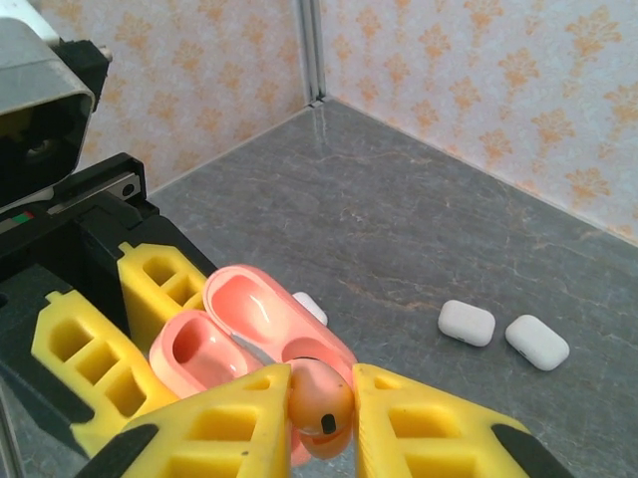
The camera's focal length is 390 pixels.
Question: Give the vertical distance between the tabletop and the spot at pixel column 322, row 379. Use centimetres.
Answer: Approximately 33.7 centimetres

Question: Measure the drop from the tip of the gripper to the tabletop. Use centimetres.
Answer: Approximately 32.9 centimetres

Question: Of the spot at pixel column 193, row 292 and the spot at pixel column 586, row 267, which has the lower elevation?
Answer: The spot at pixel column 586, row 267

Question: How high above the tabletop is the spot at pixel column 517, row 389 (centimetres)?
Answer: Approximately 0.0 centimetres

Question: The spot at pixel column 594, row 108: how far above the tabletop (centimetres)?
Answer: Approximately 14.0 centimetres

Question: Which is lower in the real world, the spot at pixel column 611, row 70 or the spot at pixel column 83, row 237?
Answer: The spot at pixel column 611, row 70

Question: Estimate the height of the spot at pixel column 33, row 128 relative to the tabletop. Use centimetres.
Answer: Approximately 37.7 centimetres

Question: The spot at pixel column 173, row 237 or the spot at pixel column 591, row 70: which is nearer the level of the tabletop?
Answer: The spot at pixel column 591, row 70

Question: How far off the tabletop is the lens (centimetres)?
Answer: Approximately 42.1 centimetres

